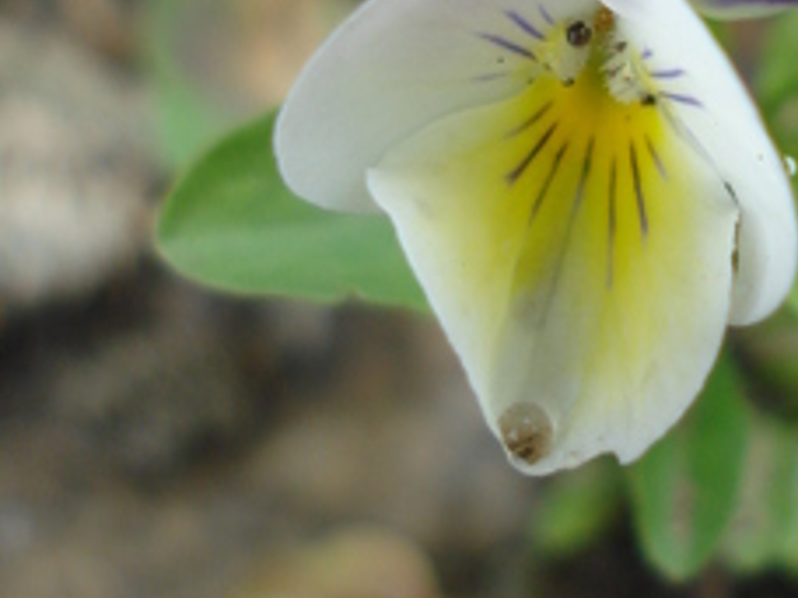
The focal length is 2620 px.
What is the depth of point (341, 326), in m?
0.119
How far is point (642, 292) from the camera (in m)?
0.073
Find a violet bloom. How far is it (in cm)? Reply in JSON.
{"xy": [579, 5], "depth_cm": 7.3}
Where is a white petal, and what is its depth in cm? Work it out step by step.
Location: (568, 264)
Opposite edges: (495, 106), (652, 442)
Apparent size = √((652 − 495)² + (442 − 106)²) = 371 px
True size ≈ 1.0 cm
Distance = focal length × true size ÷ apparent size = 2620 × 1.0 ÷ 371 = 7.1 cm
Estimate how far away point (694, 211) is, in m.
0.072
